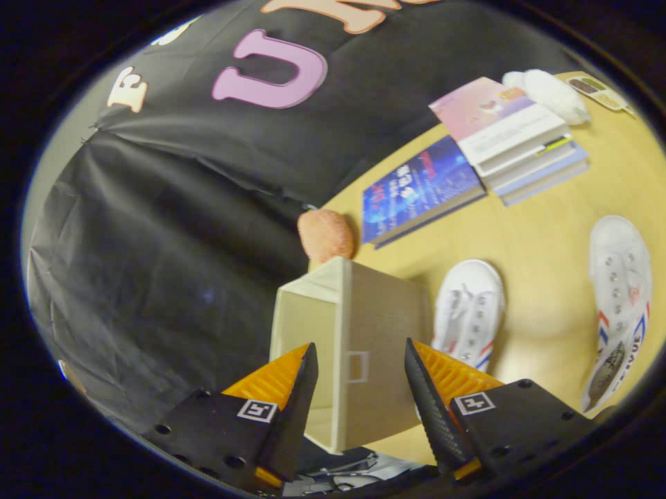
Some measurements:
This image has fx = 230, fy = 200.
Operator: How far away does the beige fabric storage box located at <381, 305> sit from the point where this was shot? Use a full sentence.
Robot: Measured from the camera, the beige fabric storage box located at <381, 305> is 0.261 meters away.
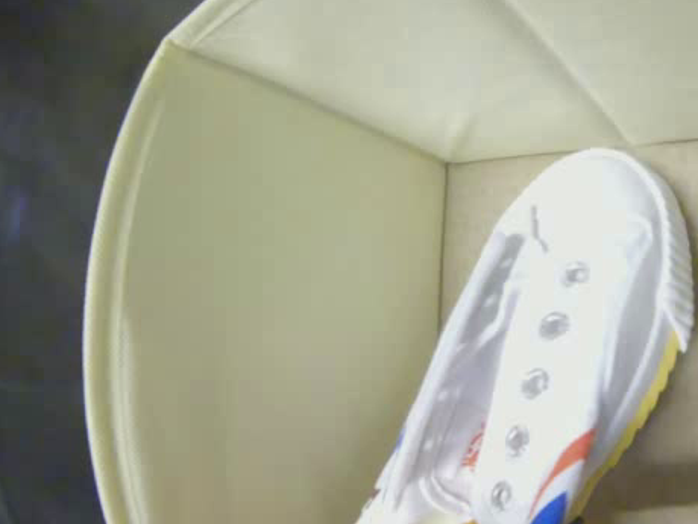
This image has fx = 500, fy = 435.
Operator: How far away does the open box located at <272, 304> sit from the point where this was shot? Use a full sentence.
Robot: Measured from the camera, the open box located at <272, 304> is 0.176 meters away.
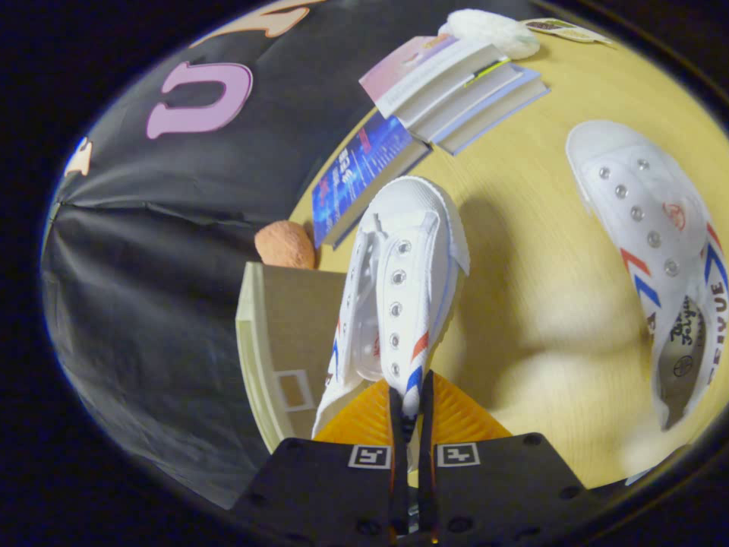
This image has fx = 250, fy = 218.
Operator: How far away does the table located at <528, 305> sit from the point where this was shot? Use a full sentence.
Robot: Measured from the camera, the table located at <528, 305> is 0.176 meters away.
